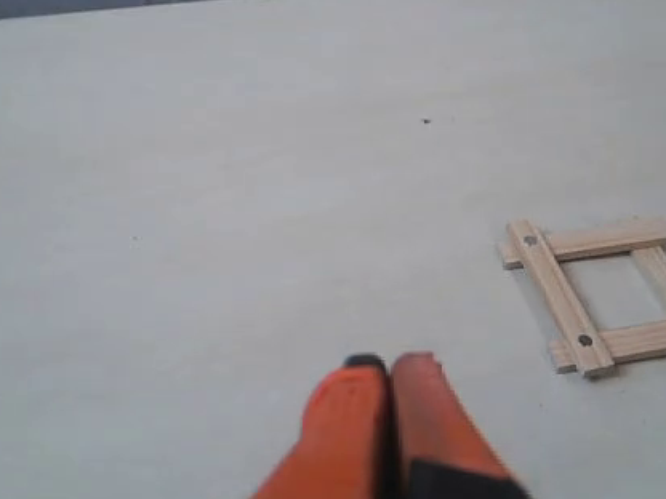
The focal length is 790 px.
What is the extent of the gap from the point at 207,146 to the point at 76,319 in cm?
15.9

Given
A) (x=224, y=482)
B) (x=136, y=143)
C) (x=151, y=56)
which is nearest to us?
(x=224, y=482)

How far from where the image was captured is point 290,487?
3.21 inches

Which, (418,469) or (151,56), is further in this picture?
(151,56)

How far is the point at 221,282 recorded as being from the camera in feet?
1.53

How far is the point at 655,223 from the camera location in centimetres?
50.1

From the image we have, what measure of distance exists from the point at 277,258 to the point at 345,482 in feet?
1.31

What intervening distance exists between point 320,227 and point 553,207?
157mm

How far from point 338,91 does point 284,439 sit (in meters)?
0.29

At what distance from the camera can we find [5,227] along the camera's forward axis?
1.609 feet

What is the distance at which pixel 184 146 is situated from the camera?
21.60 inches

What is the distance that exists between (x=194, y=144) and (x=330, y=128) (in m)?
0.10

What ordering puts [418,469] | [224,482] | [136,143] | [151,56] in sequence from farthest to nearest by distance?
[151,56] > [136,143] > [224,482] > [418,469]

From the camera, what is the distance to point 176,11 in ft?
2.18

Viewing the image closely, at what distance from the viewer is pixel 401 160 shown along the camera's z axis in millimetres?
548

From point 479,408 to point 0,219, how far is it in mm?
306

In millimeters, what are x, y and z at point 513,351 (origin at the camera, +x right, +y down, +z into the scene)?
(101, 57, 440)

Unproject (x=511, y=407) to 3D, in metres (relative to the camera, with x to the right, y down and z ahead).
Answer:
(0.094, 0.083, 0.416)

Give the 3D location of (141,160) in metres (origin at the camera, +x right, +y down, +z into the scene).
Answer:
(-0.128, -0.060, 0.537)

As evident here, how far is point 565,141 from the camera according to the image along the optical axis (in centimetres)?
57.0

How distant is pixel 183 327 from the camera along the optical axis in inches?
17.49

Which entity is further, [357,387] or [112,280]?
[112,280]

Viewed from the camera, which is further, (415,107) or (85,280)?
(415,107)
